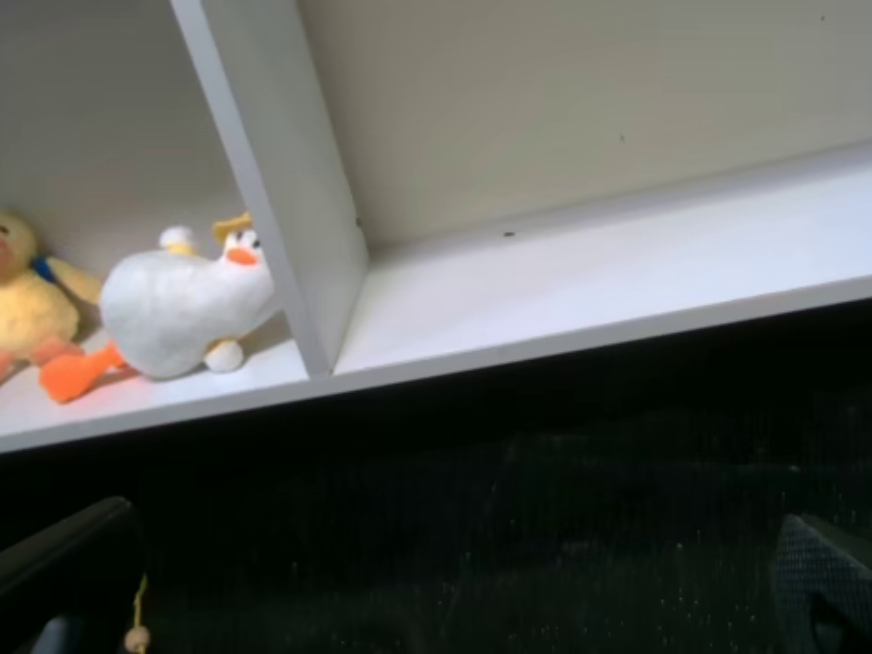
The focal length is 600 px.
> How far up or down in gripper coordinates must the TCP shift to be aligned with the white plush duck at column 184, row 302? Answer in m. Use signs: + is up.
-0.069
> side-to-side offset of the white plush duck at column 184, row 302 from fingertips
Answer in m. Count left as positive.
0.140
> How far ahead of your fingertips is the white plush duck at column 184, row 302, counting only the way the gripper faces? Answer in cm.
22.6
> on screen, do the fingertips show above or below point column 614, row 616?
above
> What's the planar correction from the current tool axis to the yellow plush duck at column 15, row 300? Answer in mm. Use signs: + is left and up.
(297, -105)
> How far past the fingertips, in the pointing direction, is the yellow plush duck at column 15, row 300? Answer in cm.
30.1
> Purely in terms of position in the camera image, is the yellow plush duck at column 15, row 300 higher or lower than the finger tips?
higher
